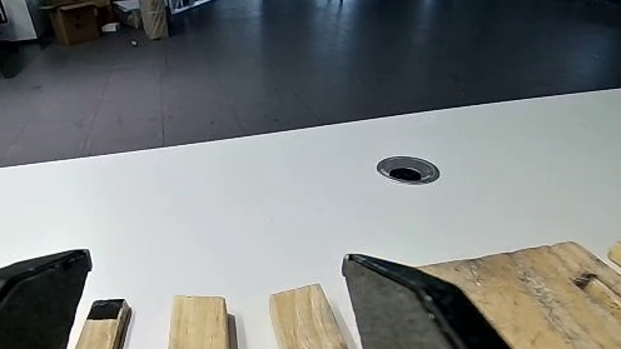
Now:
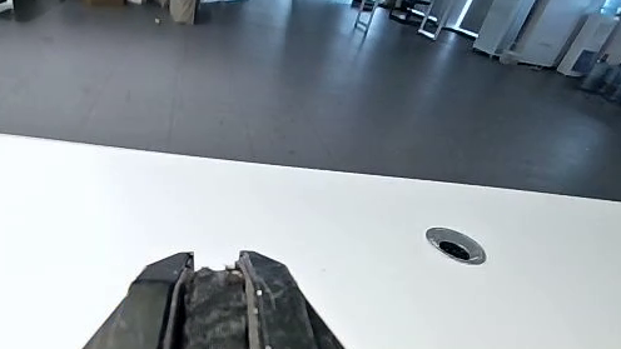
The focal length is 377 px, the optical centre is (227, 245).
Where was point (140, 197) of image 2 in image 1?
[96, 195]
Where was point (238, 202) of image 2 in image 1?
[189, 179]
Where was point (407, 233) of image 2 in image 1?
[361, 169]
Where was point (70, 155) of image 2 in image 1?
[32, 174]
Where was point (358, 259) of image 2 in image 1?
[306, 203]
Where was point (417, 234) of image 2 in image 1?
[370, 168]
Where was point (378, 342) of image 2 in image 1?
[322, 271]
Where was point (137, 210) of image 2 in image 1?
[92, 207]
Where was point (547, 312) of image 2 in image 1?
[505, 209]
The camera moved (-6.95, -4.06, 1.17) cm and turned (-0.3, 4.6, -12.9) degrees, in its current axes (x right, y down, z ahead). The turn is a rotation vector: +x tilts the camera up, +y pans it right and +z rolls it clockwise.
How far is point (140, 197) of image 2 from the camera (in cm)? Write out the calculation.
In image 1: (96, 195)
Lens distortion: small
With the camera's turn undone = (96, 195) rotated by (0.3, -4.6, 12.9) degrees = (77, 159)
Disparity in x = 77 - 140 = -63 px
Pixels from centre = 77 - 227 = -150 px
Depth = (focal length × move right - pixels from centre × move ahead) / disparity = (377 × (-6.95) - (-150) × 1.17) / (-63) = (-2620.15 - (-175.5)) / (-63) = -2444.65 / (-63) = 38.8 cm
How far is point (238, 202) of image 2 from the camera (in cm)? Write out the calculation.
In image 1: (189, 179)
Lens distortion: small
With the camera's turn undone = (189, 179) rotated by (0.3, -4.6, 12.9) degrees = (174, 166)
Disparity in x = 174 - 238 = -64 px
Pixels from centre = 174 - 227 = -53 px
Depth = (focal length × move right - pixels from centre × move ahead) / disparity = (377 × (-6.95) - (-53) × 1.17) / (-64) = (-2620.15 - (-62.01)) / (-64) = -2558.14 / (-64) = 40.0 cm
